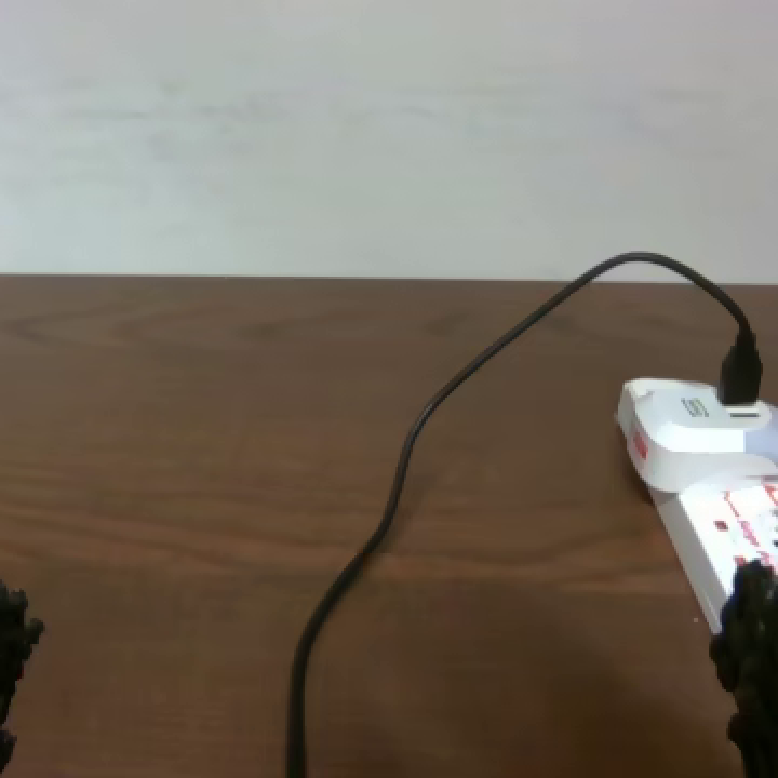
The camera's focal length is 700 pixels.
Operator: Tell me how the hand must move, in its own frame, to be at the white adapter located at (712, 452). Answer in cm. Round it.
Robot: 16 cm to the right, then 9 cm down, then 21 cm forward
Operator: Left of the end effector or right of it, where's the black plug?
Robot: Right
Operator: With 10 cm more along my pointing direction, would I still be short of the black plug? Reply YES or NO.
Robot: YES
